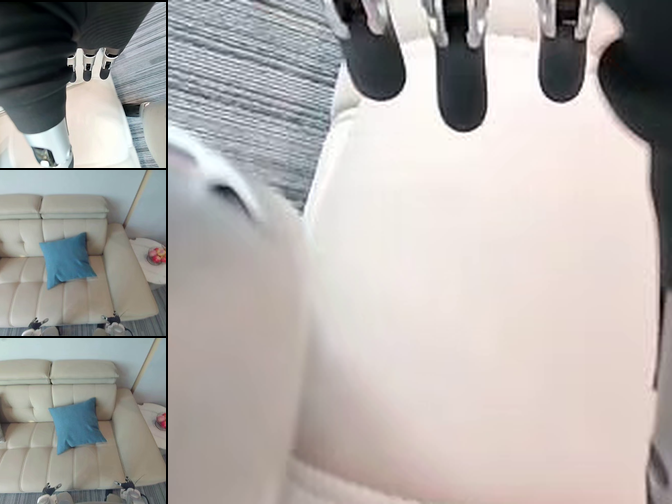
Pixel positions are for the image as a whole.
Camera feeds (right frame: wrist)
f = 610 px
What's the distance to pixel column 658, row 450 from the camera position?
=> Roughly 3.1 in
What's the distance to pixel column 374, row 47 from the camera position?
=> Roughly 6.5 in
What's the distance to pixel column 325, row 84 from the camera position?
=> Roughly 23.4 in
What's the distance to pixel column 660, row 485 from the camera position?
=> Roughly 3.2 in
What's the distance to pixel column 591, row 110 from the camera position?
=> Roughly 9.8 in
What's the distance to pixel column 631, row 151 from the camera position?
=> Roughly 9.4 in
